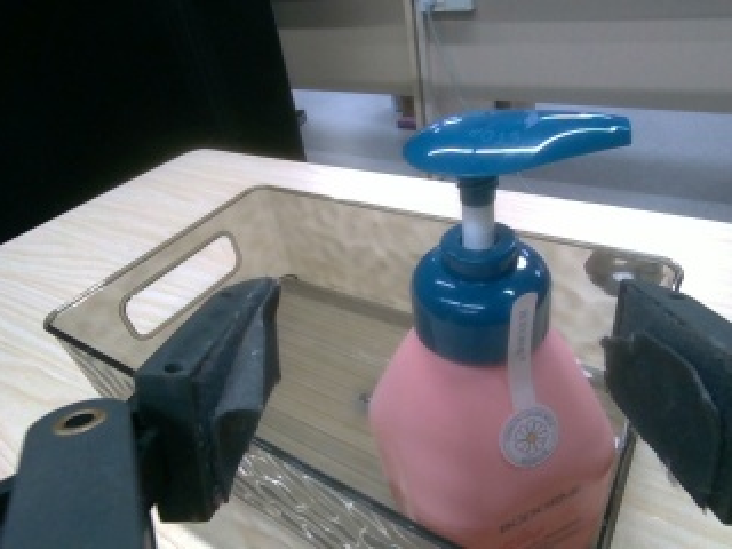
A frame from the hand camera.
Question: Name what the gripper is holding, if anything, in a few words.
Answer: Nothing; it isn't holding anything.

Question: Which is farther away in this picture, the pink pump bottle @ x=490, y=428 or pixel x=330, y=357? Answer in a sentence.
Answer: It's pixel x=330, y=357.

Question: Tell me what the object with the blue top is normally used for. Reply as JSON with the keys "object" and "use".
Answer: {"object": "pump bottle", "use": "dispensing liquid such as soap or lotion"}

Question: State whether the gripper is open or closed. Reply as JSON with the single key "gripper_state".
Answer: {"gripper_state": "open"}

